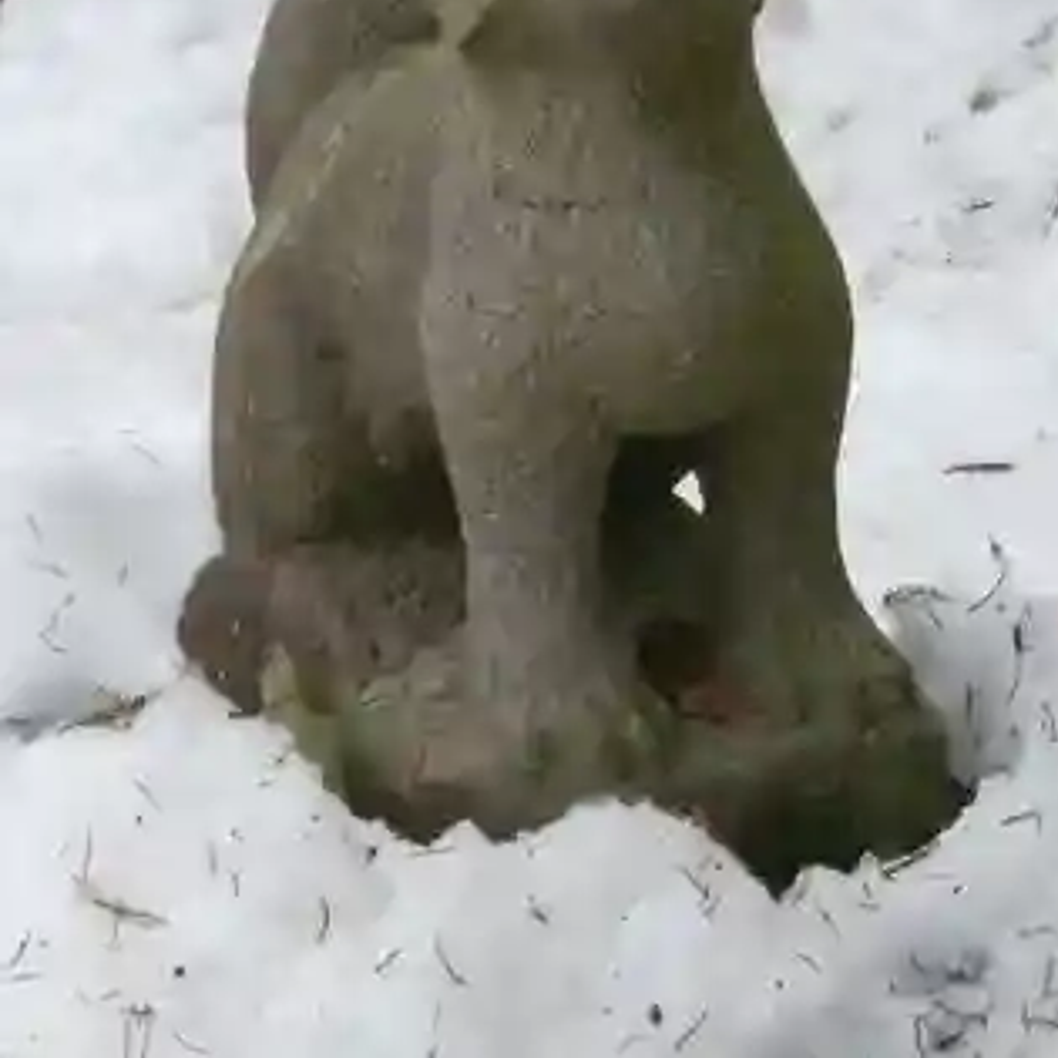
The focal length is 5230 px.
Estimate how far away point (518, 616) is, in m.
2.26
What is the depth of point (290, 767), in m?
2.30
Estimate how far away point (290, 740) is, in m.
2.33
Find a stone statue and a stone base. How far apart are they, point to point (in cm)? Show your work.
Stone statue: pixel (555, 317), depth ≈ 222.6 cm
Stone base: pixel (448, 760), depth ≈ 226.1 cm
Offset across the image ≈ 19.8 cm
Depth offset = 226.1 − 222.6 = 3.5 cm
Total distance = √(offset across the image² + depth offset²) = √(19.8² + 3.5²) = 20.1 cm
